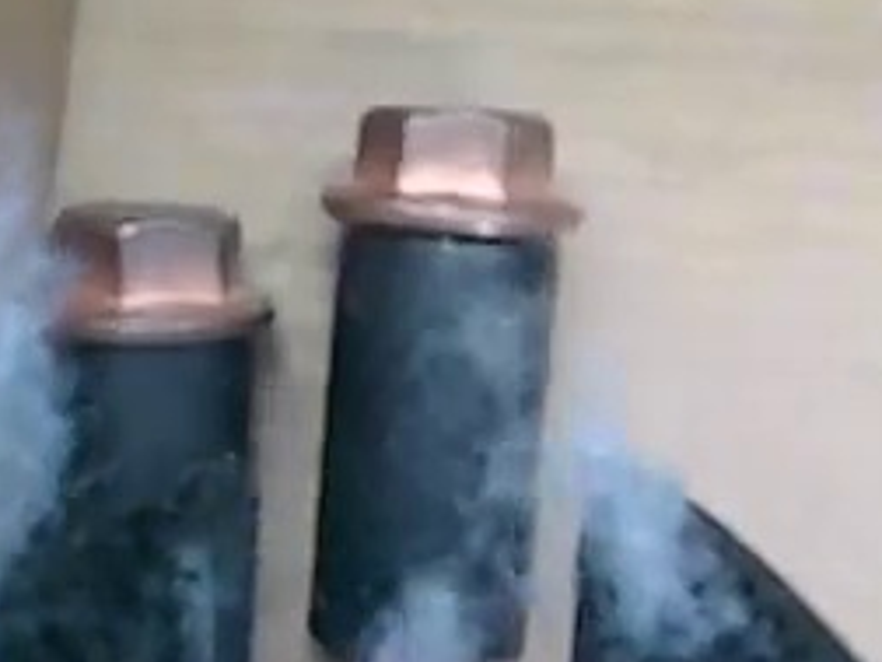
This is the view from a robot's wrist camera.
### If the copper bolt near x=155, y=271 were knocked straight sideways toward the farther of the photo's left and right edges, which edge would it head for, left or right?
right

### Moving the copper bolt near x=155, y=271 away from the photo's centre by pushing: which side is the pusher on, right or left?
right

